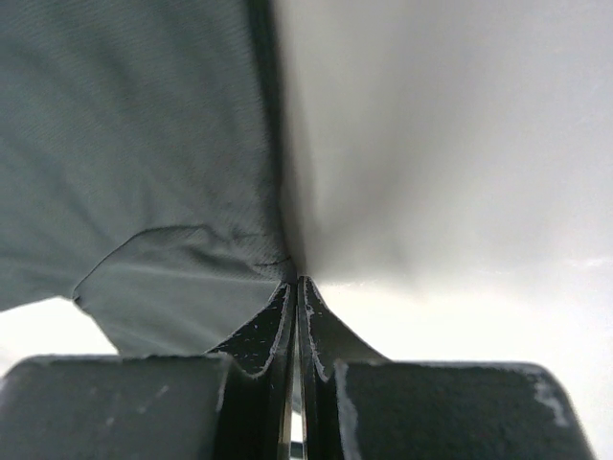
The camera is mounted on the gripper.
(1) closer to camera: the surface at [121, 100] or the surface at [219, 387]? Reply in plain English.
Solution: The surface at [219, 387] is closer to the camera.
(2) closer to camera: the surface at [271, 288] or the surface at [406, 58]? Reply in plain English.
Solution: The surface at [406, 58] is closer to the camera.
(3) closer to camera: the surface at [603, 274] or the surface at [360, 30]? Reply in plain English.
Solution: The surface at [360, 30] is closer to the camera.
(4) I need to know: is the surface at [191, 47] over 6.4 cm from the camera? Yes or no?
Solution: yes
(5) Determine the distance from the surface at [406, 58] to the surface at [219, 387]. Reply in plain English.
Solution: Roughly 8.5 cm.
